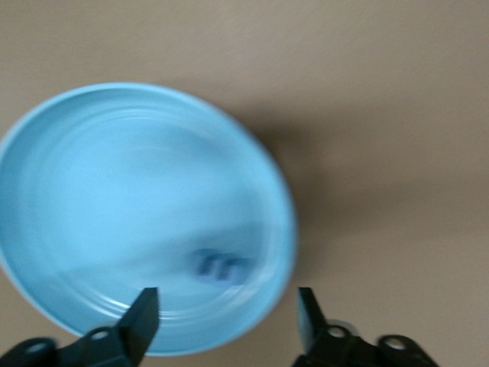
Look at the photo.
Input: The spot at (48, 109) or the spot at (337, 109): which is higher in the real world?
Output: Of the spot at (48, 109) and the spot at (337, 109), the spot at (48, 109) is higher.
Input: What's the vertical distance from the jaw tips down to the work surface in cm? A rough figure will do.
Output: To bring its tips level with the work surface, the hand must descend 6 centimetres.
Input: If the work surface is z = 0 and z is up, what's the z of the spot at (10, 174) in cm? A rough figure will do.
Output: Measured up from the work surface, the spot at (10, 174) is at 2 centimetres.
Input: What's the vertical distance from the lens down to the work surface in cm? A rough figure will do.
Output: The camera is 19 centimetres above the work surface.
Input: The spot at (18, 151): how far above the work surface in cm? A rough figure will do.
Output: Measured up from the work surface, the spot at (18, 151) is at 2 centimetres.
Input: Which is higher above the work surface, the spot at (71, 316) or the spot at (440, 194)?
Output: The one that's higher is the spot at (71, 316).
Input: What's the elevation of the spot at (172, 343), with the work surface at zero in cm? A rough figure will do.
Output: The spot at (172, 343) is 2 centimetres above the work surface.
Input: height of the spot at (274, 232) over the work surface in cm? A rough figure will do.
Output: Measured up from the work surface, the spot at (274, 232) is at 2 centimetres.
